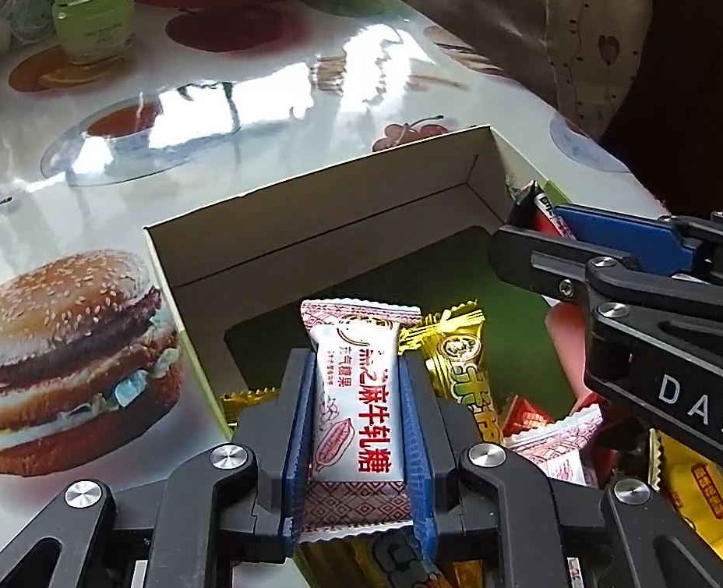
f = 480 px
<question>Given 400 millimeters, is the point at (117, 302) nearer the camera than that?</question>
<answer>Yes</answer>
<question>Measure the point at (657, 472) to the point at (678, 193), straight line.</question>
<answer>It's about 865 millimeters.</answer>
<question>what depth is the point at (639, 27) at</question>
<answer>I'd say 487 millimeters.</answer>
